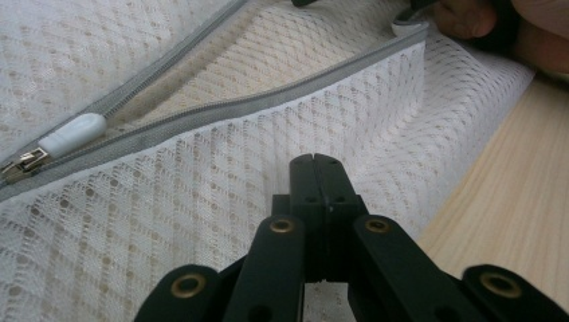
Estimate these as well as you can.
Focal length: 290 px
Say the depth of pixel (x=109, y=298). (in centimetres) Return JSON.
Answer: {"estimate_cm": 7.6}
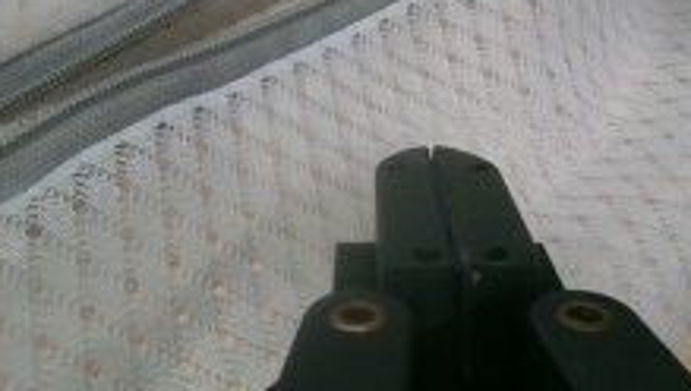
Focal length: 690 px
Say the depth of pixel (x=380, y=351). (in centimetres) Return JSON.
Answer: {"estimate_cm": 6.8}
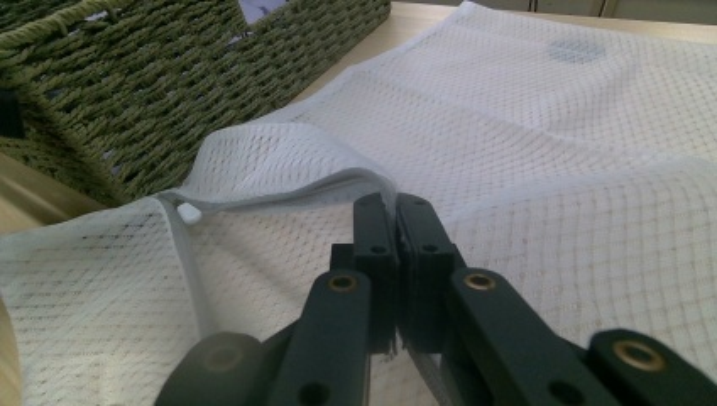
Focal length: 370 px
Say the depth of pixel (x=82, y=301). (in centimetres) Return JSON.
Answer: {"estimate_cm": 19.2}
